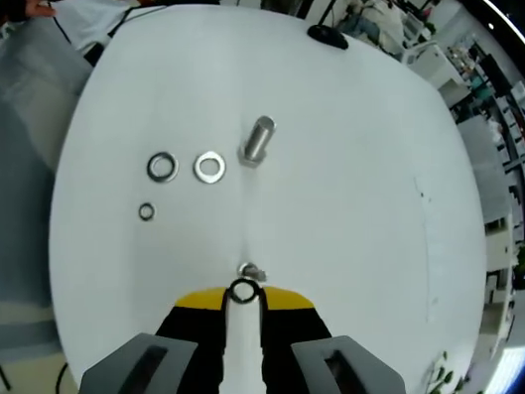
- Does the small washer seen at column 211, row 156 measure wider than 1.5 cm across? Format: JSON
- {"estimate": true}
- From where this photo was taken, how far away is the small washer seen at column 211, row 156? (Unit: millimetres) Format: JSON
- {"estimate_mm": 230}
